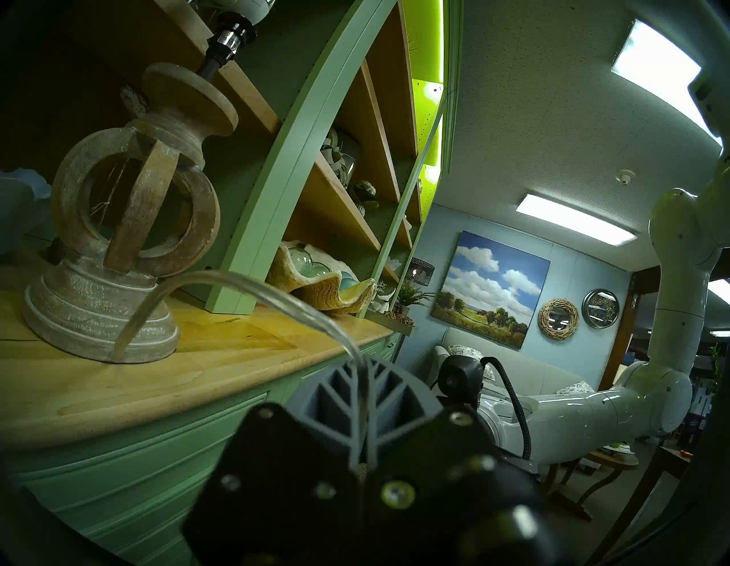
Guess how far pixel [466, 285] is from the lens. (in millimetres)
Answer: 3735 mm.
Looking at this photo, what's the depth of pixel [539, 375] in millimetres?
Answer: 3304 mm.
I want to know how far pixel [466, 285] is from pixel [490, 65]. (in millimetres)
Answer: 2657 mm.
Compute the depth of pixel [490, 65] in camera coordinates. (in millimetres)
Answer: 1597 mm.
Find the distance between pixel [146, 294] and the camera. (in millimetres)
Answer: 204 mm.
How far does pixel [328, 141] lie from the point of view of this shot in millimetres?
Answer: 697 mm.
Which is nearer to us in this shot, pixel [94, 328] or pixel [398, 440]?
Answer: Pixel [398, 440].
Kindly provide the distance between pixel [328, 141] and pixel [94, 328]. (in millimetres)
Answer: 679 mm.
